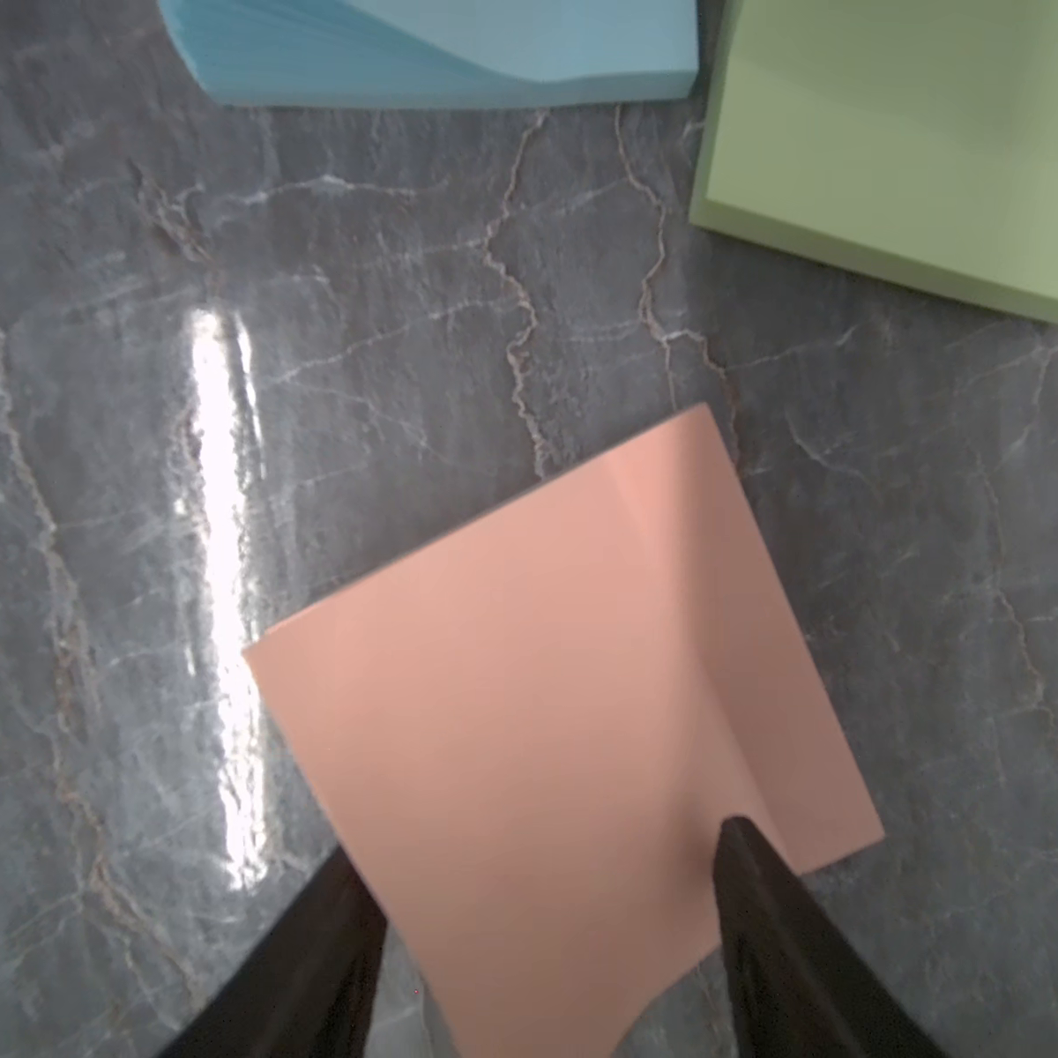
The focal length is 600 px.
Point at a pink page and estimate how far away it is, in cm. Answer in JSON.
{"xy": [647, 696], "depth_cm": 9.5}
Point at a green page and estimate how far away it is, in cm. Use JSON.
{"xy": [935, 145], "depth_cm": 9.8}
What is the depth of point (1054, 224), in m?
0.10
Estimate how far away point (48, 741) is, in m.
0.10
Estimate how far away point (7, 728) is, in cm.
10.0
